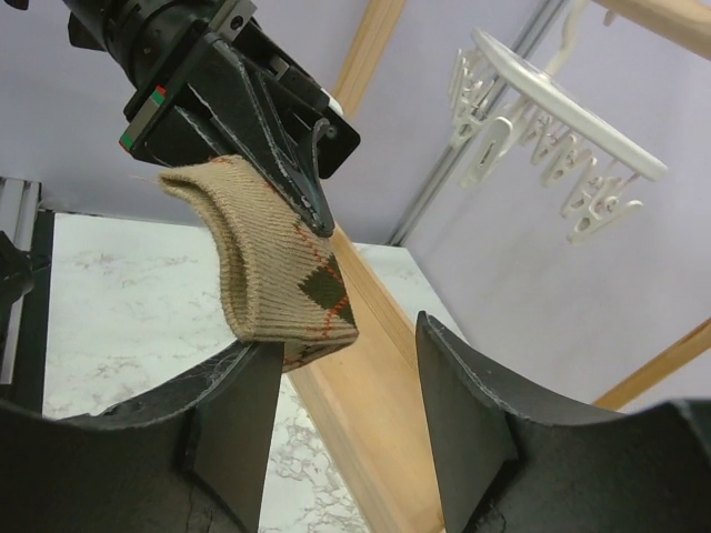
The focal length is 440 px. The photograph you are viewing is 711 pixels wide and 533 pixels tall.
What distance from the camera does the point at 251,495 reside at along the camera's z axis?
0.11 meters

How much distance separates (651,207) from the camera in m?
0.63

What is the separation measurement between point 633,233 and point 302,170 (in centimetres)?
64.3

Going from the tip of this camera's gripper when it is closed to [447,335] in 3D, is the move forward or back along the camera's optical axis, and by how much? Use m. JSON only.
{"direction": "back", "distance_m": 0.026}

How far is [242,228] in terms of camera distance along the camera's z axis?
0.404ft

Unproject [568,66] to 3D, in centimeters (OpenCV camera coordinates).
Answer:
(37.5, -35.2, 75.2)

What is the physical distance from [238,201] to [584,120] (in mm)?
241

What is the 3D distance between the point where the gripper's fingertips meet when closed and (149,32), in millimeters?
164

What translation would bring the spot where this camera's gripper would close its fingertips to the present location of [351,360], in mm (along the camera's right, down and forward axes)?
(-1, 127, 543)

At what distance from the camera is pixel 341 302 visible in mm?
150

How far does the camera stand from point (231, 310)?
11.9 centimetres

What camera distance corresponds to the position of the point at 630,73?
666mm

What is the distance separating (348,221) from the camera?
0.99 meters

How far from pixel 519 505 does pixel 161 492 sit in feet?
0.17

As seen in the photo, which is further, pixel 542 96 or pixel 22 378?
pixel 22 378

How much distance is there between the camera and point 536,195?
2.579 feet

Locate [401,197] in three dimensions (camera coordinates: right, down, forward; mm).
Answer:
(110, -161, 998)

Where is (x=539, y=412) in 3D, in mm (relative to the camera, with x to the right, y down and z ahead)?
(31, 24, 71)

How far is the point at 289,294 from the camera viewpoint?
13.1cm

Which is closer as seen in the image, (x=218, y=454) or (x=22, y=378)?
(x=218, y=454)

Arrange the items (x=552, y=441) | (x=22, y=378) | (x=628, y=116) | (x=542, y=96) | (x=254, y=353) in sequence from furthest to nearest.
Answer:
(x=628, y=116), (x=22, y=378), (x=542, y=96), (x=254, y=353), (x=552, y=441)

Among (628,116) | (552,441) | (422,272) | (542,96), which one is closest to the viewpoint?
(552,441)

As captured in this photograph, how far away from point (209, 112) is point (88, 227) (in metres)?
0.60

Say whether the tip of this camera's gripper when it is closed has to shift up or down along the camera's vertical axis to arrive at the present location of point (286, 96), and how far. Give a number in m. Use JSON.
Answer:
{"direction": "up", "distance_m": 0.103}

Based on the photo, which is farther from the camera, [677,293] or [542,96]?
[677,293]

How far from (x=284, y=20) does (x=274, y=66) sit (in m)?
0.50

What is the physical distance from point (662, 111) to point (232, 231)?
0.73 m
